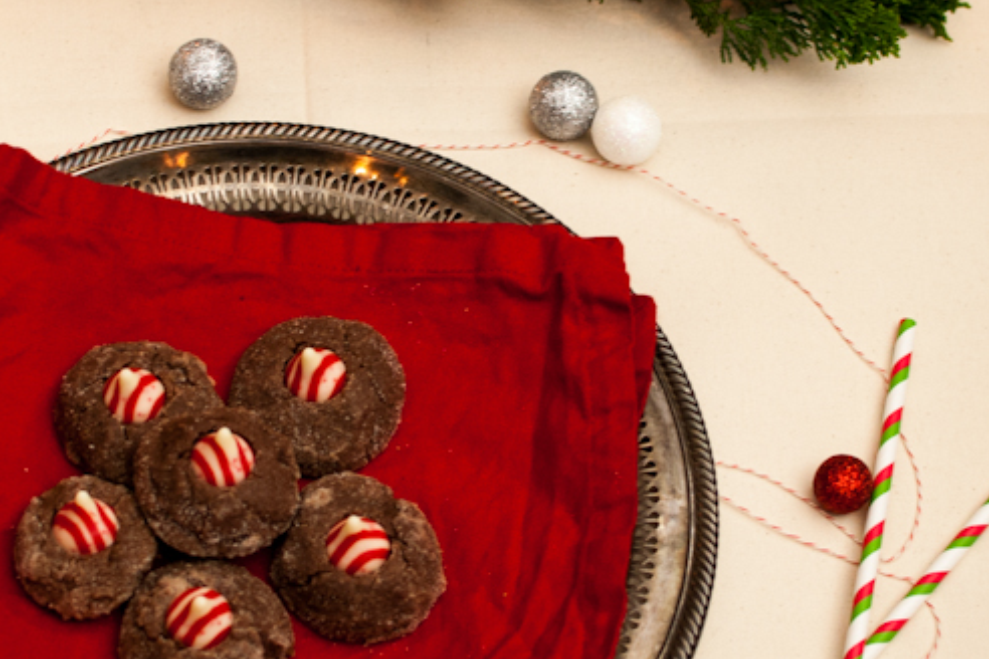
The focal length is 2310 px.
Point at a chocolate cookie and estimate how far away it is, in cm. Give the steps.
Location: (324, 390)
Endpoints: (252, 344), (394, 432)
Size in pixels = sqrt((394 - 252)^2 + (432 - 344)^2) = 167 px
Real size: about 6.2 cm
Distance = focal length * real size / size in pixels = 2310 * 6.2 / 167 = 85.8 cm
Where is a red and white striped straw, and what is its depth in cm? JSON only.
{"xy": [867, 557], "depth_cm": 89.1}
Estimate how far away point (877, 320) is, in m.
0.960
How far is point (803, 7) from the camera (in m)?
0.974
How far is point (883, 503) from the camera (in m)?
0.906
